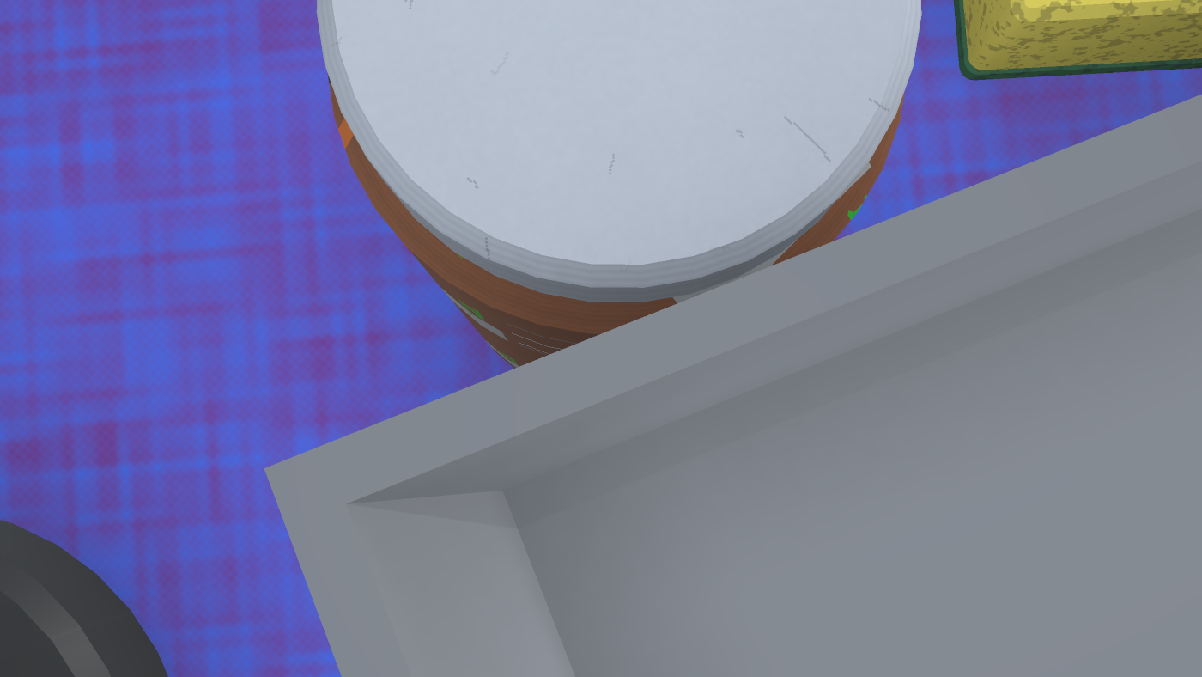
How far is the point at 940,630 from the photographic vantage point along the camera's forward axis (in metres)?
0.271

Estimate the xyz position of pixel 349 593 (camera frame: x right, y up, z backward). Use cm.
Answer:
(-2.0, -2.1, -10.8)

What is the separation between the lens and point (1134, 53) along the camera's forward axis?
273 mm

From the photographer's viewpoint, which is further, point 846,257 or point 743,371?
point 743,371

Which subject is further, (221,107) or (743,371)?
(221,107)

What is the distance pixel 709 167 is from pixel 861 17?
0.022 meters

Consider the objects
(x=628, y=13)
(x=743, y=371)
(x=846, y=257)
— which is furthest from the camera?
(x=743, y=371)

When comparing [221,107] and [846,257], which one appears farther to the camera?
[221,107]

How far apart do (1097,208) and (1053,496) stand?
0.168 m

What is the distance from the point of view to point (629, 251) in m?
0.131

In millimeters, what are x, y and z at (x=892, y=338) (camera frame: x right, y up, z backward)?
(61, 0, -278)

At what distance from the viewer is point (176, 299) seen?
0.282m

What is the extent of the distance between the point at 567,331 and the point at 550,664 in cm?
9.5

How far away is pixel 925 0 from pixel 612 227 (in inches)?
7.18

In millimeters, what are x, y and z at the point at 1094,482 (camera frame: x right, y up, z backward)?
(101, -30, -274)

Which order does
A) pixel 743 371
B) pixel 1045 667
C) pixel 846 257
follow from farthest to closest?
pixel 1045 667, pixel 743 371, pixel 846 257

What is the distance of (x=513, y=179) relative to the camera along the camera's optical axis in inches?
5.20

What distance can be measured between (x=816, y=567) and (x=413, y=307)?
0.100 m

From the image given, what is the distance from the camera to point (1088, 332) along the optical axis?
10.93 inches

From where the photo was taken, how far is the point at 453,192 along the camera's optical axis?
132 mm

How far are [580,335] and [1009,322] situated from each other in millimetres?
152

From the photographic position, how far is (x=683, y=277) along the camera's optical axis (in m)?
0.133

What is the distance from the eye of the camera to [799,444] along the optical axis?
27.5 centimetres
